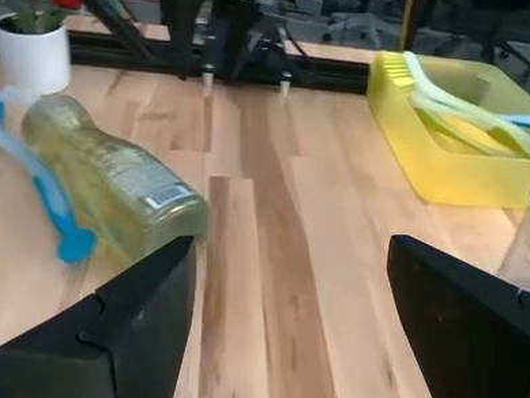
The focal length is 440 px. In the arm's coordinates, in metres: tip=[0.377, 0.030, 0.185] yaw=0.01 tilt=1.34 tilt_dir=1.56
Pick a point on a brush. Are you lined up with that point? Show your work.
Brush: at (18, 156)
Going straight down, the gripper lands: below the picture
Offset right in the picture ≈ -0.216 m
Offset up in the picture ≈ 0.258 m
Picture right, in the arm's axes = (cos(yaw), sin(yaw)) = (cos(0.01), sin(0.01)) = (1.000, 0.010)
Picture up, in the arm's axes = (-sin(yaw), cos(yaw)) = (-0.010, 1.000)
Move = offset right × picture right + offset up × picture up = -0.216 × (1.000, 0.010) + 0.258 × (-0.010, 1.000) = (-0.219, 0.256) m
Target = tip + move = (0.377, 0.030) + (-0.219, 0.256) = (0.158, 0.286) m
Length of the move = √((-0.219)² + 0.256²) = 0.337 m
Lined up (within 0.02 m)? 0.337 ≥ 0.02, so no
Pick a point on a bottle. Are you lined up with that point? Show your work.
Bottle: at (106, 183)
Going straight down, the gripper lands: below the picture
Offset right in the picture ≈ -0.110 m
Offset up in the picture ≈ 0.181 m
Picture right, in the arm's axes = (cos(yaw), sin(yaw)) = (cos(0.01), sin(0.01)) = (1.000, 0.010)
Picture up, in the arm's axes = (-sin(yaw), cos(yaw)) = (-0.010, 1.000)
Move = offset right × picture right + offset up × picture up = -0.110 × (1.000, 0.010) + 0.181 × (-0.010, 1.000) = (-0.112, 0.180) m
Target = tip + move = (0.377, 0.030) + (-0.112, 0.180) = (0.265, 0.210) m
Length of the move = √((-0.112)² + 0.180²) = 0.212 m
Lined up (within 0.02 m)? 0.212 ≥ 0.02, so no
